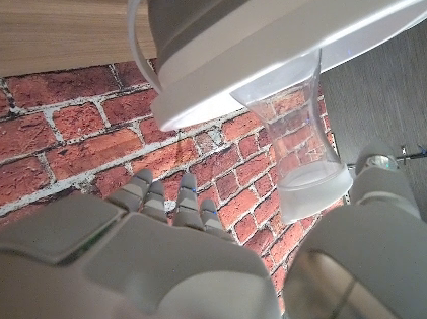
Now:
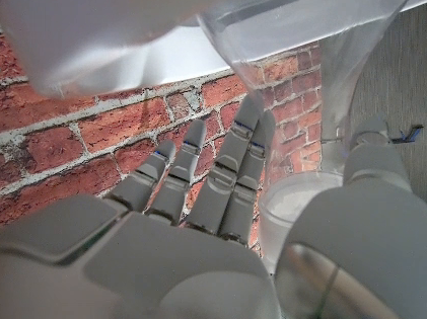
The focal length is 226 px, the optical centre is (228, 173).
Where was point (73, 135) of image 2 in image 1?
[127, 172]
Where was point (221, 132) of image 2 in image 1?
[241, 161]
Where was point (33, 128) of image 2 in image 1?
[101, 168]
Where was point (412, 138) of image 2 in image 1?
out of view
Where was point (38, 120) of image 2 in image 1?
[103, 162]
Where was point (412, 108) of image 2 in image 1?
[426, 123]
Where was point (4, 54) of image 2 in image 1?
[83, 118]
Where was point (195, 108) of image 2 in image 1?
[218, 143]
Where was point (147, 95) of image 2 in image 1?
[180, 136]
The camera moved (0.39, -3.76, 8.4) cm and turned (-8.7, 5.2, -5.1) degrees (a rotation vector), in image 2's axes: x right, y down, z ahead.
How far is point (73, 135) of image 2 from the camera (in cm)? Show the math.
Match in image 1: (127, 172)
Lens distortion: small
Corrected for the turn = (127, 172) rotated by (8.7, -5.2, 5.1) degrees = (102, 126)
Disparity in x = 102 - 73 = 29 px
Pixels from centre = 102 - 228 = -126 px
Depth = (focal length * move right - pixels from centre * move ahead) / disparity = (226 * 0.39 - (-126) * 8.4) / 29 = (88.14 - (-1058.4)) / 29 = 1146.54 / 29 = 39.5 cm
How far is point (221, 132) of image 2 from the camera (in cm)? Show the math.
Match in image 1: (241, 161)
Lens distortion: small
Corrected for the turn = (241, 161) rotated by (8.7, -5.2, 5.1) degrees = (223, 126)
Disparity in y = 126 - 132 = -6 px, too small to triangulate
Estimated depth ~ 63.3 cm
